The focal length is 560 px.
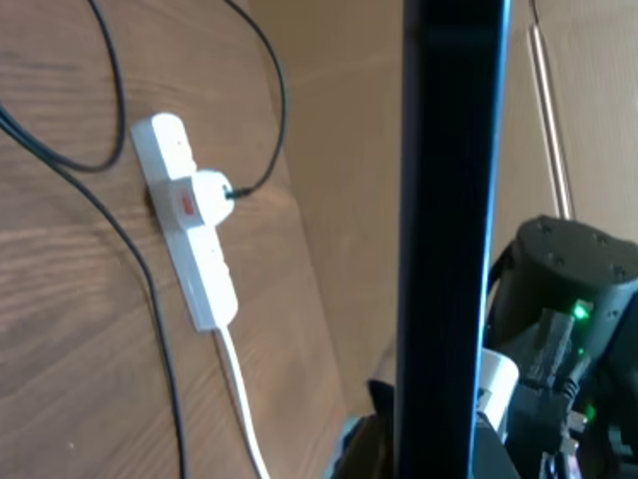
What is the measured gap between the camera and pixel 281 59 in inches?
36.84

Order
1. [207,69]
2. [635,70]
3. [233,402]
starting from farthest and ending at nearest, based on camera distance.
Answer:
[635,70]
[207,69]
[233,402]

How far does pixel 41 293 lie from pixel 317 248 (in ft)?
2.022

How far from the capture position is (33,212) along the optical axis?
15.60 inches

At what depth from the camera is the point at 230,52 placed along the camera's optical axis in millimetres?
804

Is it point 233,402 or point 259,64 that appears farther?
point 259,64

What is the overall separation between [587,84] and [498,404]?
2.674ft

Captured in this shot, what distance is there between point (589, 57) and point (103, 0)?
67.6 centimetres

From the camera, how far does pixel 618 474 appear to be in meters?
0.234

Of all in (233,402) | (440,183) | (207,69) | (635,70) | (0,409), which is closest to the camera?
(440,183)

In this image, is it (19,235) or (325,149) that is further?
(325,149)

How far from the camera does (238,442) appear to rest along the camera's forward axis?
1.940 ft

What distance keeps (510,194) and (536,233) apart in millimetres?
678

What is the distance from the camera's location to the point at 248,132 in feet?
2.660

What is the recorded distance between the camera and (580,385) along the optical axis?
0.247 m

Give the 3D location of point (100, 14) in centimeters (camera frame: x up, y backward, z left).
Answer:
(19.4, -51.6, 18.6)

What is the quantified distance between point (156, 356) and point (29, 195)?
0.548ft

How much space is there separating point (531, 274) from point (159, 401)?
35.8 centimetres

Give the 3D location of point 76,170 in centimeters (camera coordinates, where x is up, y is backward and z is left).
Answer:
(5.1, -44.5, 17.7)

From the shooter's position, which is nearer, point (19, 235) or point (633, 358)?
point (633, 358)

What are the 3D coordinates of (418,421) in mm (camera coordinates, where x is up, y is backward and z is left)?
(-21, -62, -11)

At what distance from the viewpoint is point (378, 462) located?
7.2 cm

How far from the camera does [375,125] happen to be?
91.8 cm
